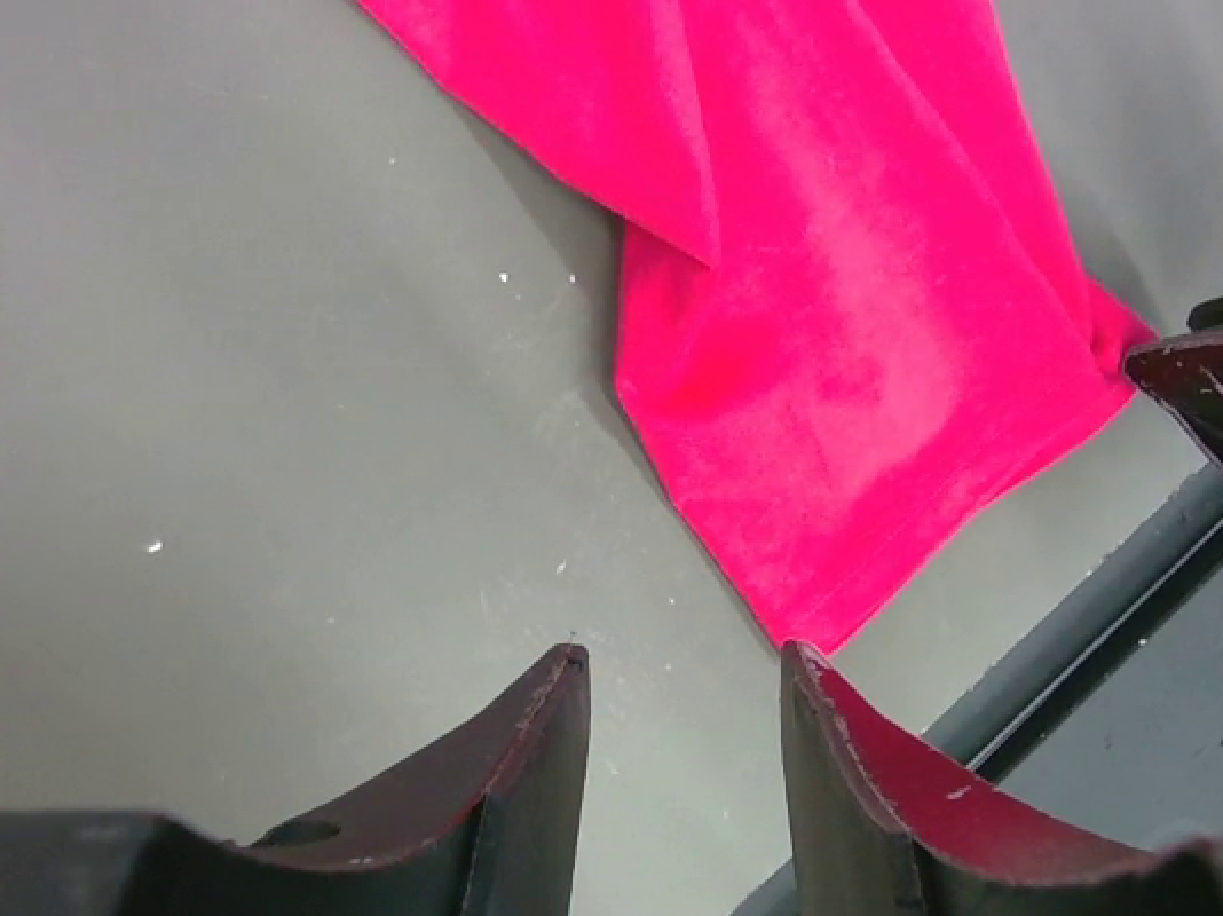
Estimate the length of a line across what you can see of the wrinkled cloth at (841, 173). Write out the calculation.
Actual size ~ 14.8 cm
Endpoints: (621, 310), (1008, 70)
Size in pixels = sqrt((1008 - 621)**2 + (310 - 70)**2) = 455 px
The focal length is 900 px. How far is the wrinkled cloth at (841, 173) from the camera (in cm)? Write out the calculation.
Depth = focal length * actual size / size in pixels = 900 * 14.8 / 455 = 29.3 cm
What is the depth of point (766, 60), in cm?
27.3
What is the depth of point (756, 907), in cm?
33.7
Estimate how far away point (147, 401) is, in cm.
25.1
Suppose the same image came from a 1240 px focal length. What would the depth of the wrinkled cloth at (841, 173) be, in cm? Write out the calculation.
Depth = focal length * actual size / size in pixels = 1240 * 14.8 / 455 = 40.3 cm
